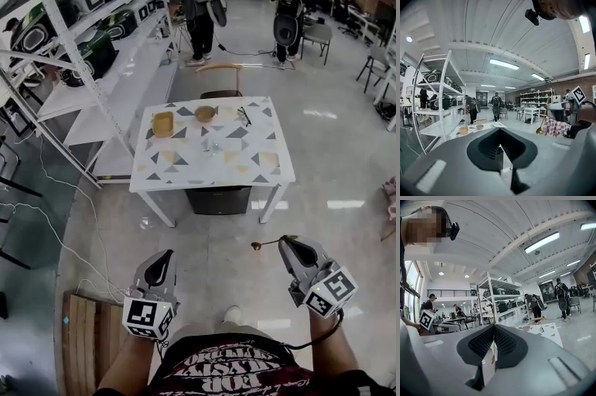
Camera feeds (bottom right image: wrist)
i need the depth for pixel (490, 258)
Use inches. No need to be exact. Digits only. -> 73
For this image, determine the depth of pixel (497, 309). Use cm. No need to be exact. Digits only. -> 135
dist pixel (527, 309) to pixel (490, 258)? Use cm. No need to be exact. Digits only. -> 257
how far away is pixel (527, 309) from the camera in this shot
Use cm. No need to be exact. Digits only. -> 239
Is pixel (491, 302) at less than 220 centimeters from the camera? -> yes
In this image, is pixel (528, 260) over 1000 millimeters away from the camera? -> yes
